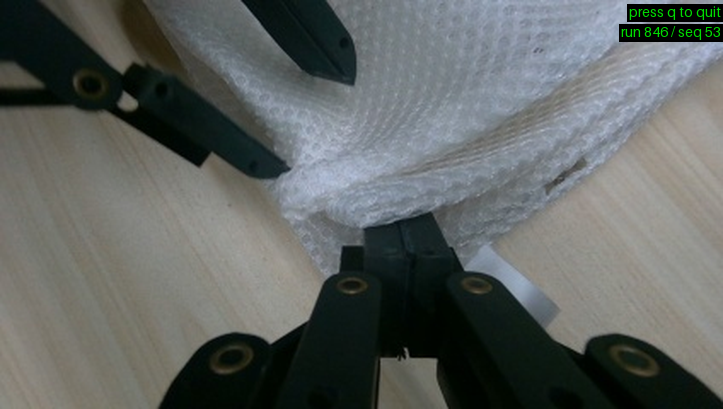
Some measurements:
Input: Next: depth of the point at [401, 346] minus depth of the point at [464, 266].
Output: -3.2 cm
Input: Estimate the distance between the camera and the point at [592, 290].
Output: 11.1 cm
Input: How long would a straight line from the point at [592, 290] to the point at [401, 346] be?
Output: 7.3 cm
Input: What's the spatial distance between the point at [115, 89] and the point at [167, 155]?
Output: 5.8 cm
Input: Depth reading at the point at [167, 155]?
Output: 12.8 cm
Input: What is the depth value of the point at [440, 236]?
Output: 7.4 cm
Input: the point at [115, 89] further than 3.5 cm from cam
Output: Yes
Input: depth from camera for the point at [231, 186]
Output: 12.4 cm
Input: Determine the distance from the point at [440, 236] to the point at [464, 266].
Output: 3.4 cm
